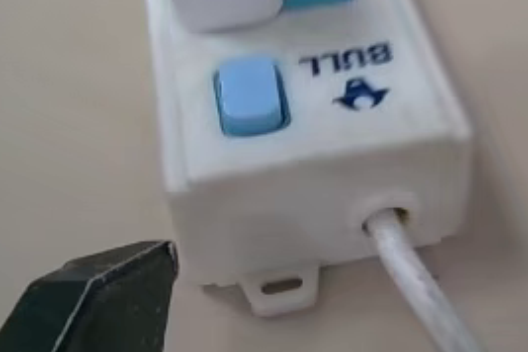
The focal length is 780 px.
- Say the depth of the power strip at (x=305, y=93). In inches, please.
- 5.6 inches
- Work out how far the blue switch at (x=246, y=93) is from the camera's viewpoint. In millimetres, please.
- 138 millimetres
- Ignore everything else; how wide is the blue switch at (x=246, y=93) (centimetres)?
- 1.2 centimetres
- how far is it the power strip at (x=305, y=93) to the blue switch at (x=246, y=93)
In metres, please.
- 0.011 metres
